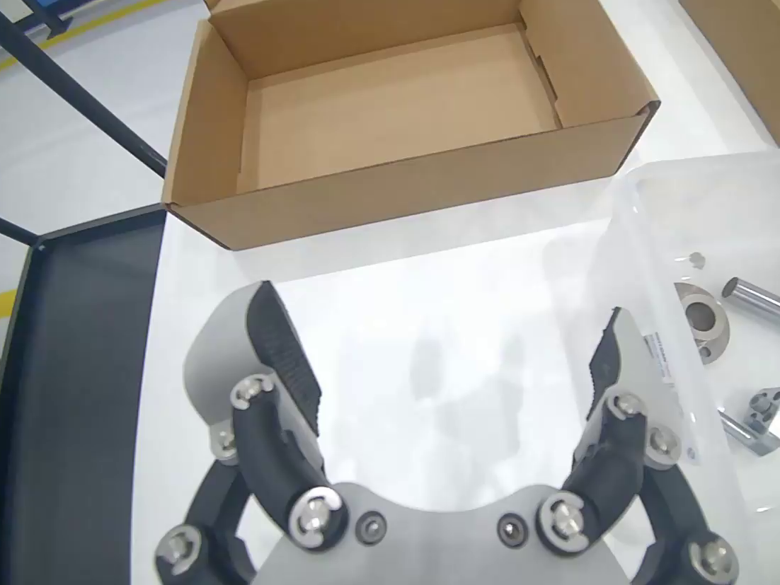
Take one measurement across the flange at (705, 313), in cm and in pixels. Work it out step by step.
True span ≈ 4.7 cm
Edge pixels: (695, 285), (720, 355)
Apparent span = √((720 − 695)² + (355 − 285)²) = 74 px
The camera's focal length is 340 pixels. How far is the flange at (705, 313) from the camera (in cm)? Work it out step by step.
Depth = focal length × true span / apparent span = 340 × 4.7 / 74 = 21.6 cm
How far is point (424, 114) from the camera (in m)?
0.310
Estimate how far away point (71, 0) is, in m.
1.373
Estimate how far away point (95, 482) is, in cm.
32.9
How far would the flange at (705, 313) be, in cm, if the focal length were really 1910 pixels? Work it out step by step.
Depth = focal length × true span / apparent span = 1910 × 4.7 / 74 = 121.3 cm
